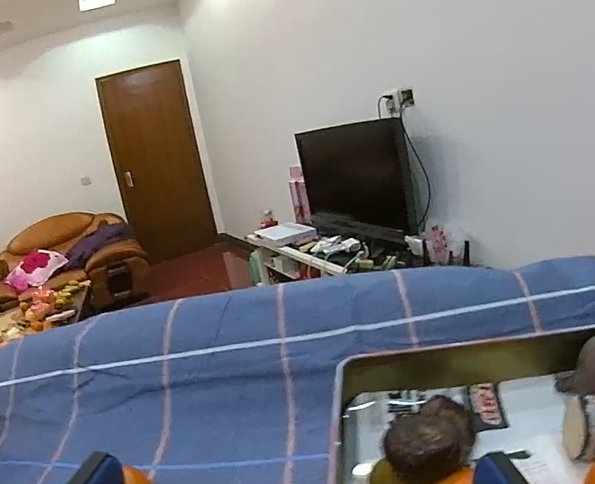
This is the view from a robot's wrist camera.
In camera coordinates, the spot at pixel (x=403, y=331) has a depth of 0.3 meters.
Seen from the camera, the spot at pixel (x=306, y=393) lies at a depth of 0.3 meters.
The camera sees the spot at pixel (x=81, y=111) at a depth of 3.8 meters.
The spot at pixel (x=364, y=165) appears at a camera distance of 1.7 meters.
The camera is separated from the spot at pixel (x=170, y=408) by 0.3 meters.
